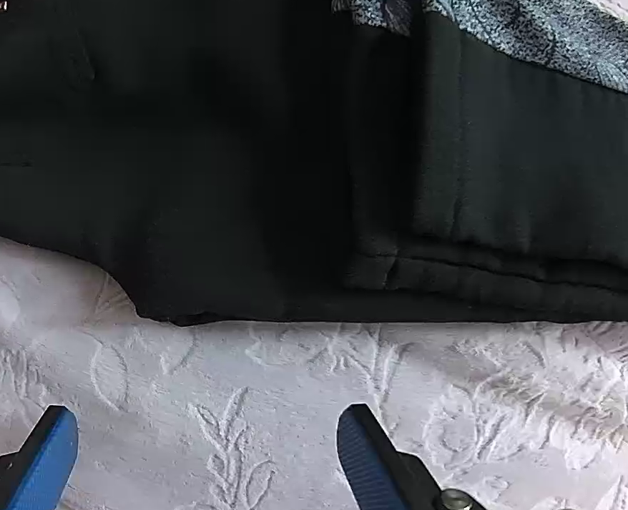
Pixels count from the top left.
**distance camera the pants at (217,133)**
The pants at (217,133) sits about 6.1 inches away.

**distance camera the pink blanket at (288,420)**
The pink blanket at (288,420) sits about 7.1 inches away.

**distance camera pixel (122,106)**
Pixel (122,106) sits about 6.2 inches away.

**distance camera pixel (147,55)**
Pixel (147,55) sits about 6.3 inches away.

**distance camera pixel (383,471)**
Pixel (383,471) sits about 3.4 inches away.

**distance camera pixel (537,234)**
Pixel (537,234) sits about 6.0 inches away.

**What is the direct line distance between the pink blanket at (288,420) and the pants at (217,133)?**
Estimated: 4.7 inches.

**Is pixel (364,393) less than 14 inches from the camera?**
Yes

